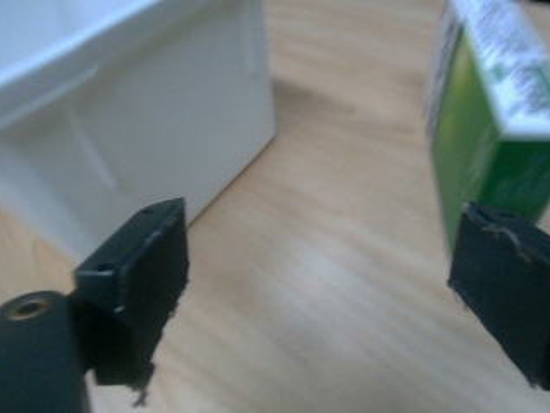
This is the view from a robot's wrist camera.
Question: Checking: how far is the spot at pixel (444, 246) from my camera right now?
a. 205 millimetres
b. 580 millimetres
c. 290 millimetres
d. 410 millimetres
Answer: a

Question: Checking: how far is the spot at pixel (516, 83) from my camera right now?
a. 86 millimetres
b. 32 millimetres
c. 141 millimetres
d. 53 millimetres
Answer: c

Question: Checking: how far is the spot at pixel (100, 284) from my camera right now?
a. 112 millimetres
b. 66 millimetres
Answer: b

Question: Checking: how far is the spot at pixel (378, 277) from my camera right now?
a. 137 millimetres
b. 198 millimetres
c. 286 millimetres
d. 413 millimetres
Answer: b

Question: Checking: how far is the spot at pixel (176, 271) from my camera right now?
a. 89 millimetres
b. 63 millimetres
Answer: a

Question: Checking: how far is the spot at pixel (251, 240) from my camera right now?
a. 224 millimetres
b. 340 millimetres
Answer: a

